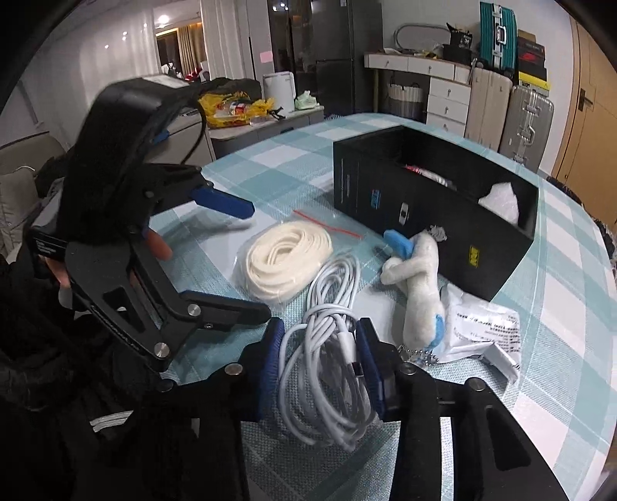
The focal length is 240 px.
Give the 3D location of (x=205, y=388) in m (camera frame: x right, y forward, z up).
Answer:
(-0.039, 0.066, -0.041)

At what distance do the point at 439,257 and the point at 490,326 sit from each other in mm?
68

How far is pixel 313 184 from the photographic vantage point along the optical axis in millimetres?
279

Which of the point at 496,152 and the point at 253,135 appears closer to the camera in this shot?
the point at 253,135

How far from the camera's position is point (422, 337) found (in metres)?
0.113

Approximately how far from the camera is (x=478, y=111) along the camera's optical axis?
116.5 cm

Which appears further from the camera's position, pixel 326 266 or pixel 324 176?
pixel 324 176

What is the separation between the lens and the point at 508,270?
0.124 metres

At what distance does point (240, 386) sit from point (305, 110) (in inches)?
47.71

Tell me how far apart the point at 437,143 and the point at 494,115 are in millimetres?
1711

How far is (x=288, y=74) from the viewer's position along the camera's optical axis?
0.851 meters

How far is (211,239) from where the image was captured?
221 mm

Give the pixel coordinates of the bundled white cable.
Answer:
(328,347)

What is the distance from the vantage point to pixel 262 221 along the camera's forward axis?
234mm

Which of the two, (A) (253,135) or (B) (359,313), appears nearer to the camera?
(B) (359,313)

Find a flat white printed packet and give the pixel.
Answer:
(482, 332)

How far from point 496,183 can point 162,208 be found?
30.7 centimetres

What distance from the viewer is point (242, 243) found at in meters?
0.214

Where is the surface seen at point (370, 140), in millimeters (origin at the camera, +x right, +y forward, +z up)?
(51, 212, 128)
